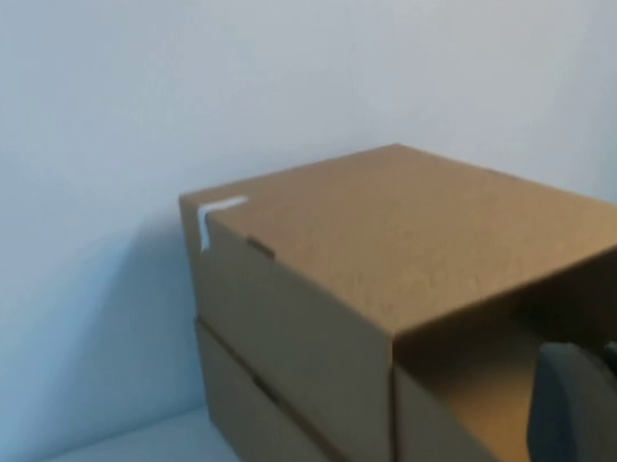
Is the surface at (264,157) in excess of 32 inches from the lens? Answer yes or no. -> no
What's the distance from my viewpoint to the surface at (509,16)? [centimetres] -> about 57.2 centimetres
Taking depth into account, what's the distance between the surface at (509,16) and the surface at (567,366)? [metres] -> about 0.523 metres
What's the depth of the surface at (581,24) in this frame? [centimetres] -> about 62.2 centimetres
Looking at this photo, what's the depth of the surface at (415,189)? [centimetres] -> about 43.2 centimetres
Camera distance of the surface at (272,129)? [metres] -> about 0.494 metres
